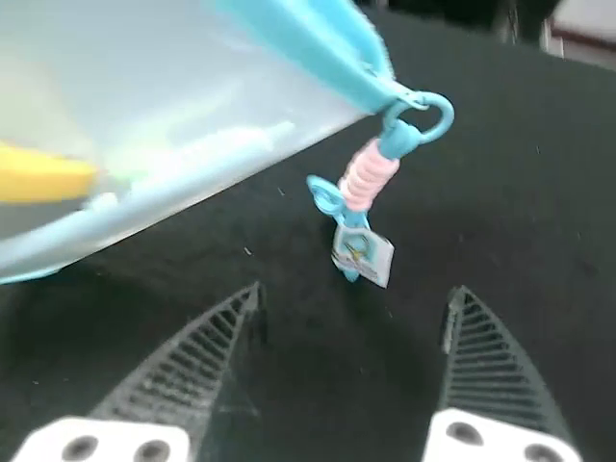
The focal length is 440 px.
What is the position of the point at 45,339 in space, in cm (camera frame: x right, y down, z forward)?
(-13.0, 5.7, 22.2)

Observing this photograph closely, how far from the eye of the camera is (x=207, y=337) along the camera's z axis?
0.106 metres

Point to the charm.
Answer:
(358, 217)

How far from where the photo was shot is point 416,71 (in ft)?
1.029

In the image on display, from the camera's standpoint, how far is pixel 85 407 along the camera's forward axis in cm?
20.6

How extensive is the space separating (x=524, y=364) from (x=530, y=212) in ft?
0.600

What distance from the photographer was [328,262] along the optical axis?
241 millimetres

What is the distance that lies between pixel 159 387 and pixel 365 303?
0.153m

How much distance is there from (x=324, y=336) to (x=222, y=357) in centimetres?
12.7

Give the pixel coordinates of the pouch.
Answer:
[174, 115]

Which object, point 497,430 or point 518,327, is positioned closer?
point 497,430

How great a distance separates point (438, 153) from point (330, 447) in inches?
7.16

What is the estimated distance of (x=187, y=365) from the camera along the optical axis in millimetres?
97

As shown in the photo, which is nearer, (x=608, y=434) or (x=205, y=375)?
(x=205, y=375)

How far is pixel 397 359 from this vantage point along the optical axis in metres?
0.214

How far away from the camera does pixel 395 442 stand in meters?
0.197

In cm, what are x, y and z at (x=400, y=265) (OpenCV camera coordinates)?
(5.4, 2.1, 24.0)

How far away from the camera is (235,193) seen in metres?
0.264

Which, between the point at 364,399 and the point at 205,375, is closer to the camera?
the point at 205,375
